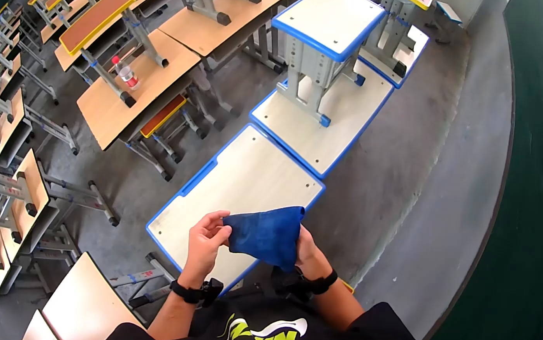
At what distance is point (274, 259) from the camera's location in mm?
422

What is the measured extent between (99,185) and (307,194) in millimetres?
1700

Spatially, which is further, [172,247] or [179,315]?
[172,247]

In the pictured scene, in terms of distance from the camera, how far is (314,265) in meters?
0.438

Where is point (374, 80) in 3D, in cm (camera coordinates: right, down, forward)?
(48.1, -39.5, 96.6)

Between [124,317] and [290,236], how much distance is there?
0.851 m

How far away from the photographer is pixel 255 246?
42.7 cm

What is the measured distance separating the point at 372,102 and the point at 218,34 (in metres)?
0.838

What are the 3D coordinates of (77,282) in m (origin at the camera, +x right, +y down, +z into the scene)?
(-0.842, 0.541, 0.717)

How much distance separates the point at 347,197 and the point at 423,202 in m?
0.572

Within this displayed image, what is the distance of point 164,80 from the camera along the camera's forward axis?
100.2 centimetres

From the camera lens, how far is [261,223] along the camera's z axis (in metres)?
0.439

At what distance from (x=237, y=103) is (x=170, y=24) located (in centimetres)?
76.7

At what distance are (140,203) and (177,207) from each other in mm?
947

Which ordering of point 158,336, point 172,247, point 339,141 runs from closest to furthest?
1. point 158,336
2. point 172,247
3. point 339,141

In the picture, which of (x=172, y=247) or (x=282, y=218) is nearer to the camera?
(x=282, y=218)

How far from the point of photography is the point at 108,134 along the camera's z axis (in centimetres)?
92.2

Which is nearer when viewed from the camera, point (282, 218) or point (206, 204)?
point (282, 218)

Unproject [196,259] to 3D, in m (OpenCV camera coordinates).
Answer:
(-0.139, 0.174, 0.418)

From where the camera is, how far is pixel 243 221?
46.2cm

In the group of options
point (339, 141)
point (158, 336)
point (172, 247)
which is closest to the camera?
point (158, 336)

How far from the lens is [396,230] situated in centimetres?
148.6

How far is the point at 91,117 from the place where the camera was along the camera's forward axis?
942mm
